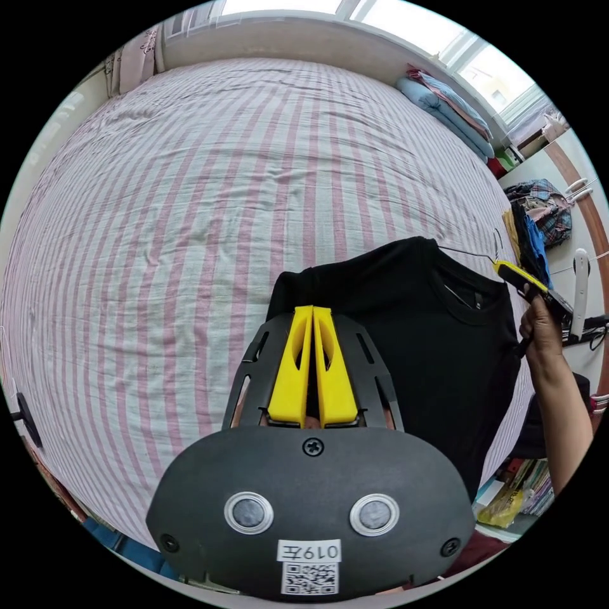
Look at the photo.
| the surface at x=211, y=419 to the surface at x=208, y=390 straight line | 3 centimetres |
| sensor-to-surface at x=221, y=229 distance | 19 centimetres |
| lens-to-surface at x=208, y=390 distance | 16 centimetres |
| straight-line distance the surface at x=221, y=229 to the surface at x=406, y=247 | 24 centimetres |
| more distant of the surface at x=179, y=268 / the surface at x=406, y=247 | The surface at x=406, y=247 |
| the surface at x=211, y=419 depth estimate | 16 centimetres |
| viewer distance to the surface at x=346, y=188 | 23 centimetres |
